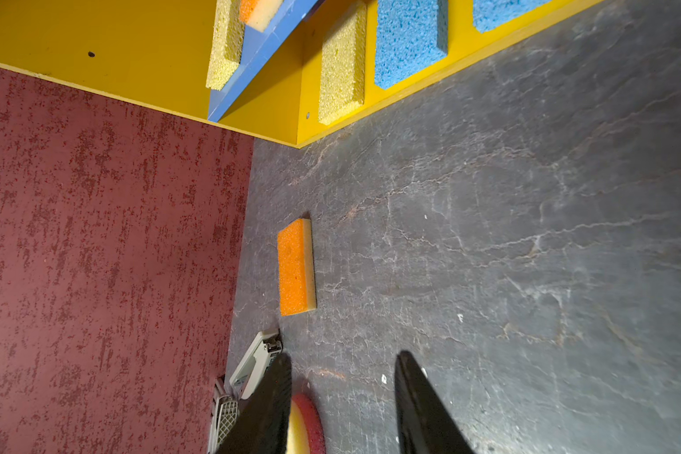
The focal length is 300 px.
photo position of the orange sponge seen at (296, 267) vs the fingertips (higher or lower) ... Higher
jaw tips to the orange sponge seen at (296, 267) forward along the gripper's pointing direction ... 26.4 centimetres
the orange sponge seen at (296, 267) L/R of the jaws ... Left
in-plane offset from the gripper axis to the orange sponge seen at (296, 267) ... Left by 5.9 centimetres, down by 16.9 centimetres
